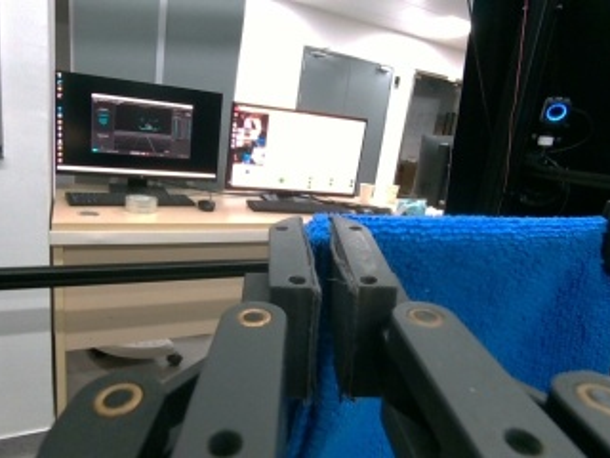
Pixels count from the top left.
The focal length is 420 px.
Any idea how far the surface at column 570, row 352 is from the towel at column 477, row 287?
~0.06 m.
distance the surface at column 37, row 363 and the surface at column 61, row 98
~0.87 m.
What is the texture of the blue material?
Fuzzy, like terry cloth
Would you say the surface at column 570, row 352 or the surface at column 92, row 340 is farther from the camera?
The surface at column 92, row 340.
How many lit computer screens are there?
There are two lit screens.
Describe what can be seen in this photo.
A dark gripper is in the foreground, with a bright blue towel hanging over a black bar at its fingertips. Behind it is an office-like room with a light wooden desk holding computer screens and keyboards. A grey door is in the back wall, and a dark area with a glowing blue ring is on the right.
